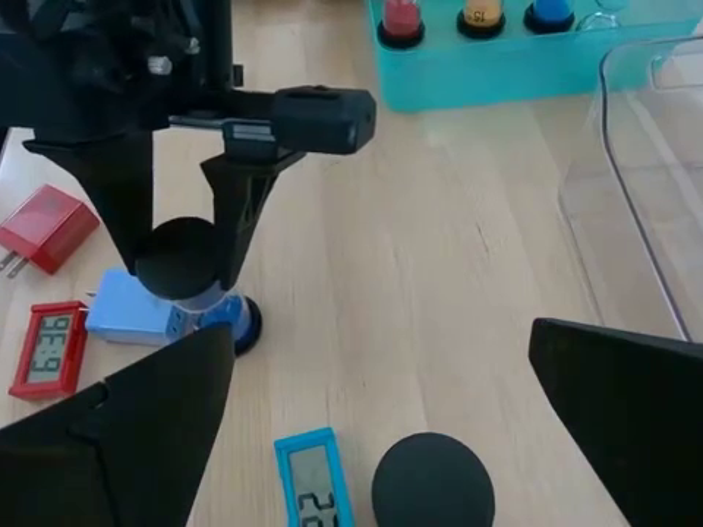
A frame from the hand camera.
Q: how far ahead of the gripper tips is the green tray at x=523, y=66 along its axis
(in inches) No need to be exact. Say it as you would aloud.
A: thirteen inches
Q: Tell me how to nudge the arm so it's aiming right at the green tray at x=523, y=66. (in inches) No need to be exact. Say it as you would aloud.
A: five inches to the right, three inches up
